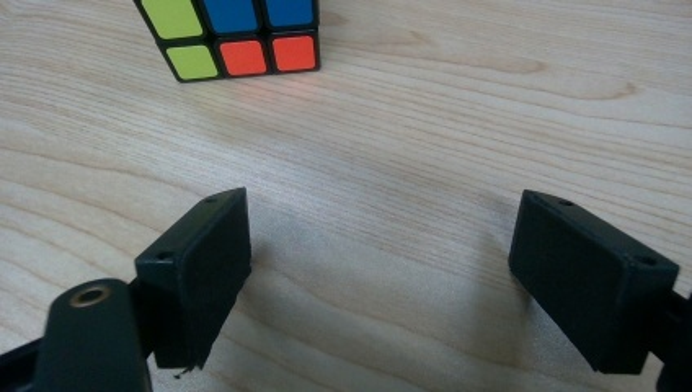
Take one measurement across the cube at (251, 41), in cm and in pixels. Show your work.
Physical span ≈ 5.4 cm
Opposite edges: (155, 41), (317, 41)
Apparent span = 317 − 155 = 162 px
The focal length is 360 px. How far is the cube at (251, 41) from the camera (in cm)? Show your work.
Distance = focal length × physical span / apparent span = 360 × 5.4 / 162 = 12.0 cm
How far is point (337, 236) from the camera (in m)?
0.106
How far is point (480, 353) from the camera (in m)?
0.090
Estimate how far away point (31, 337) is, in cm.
9.2
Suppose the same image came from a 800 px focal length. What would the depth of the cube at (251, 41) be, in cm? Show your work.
Distance = focal length × physical span / apparent span = 800 × 5.4 / 162 = 26.7 cm
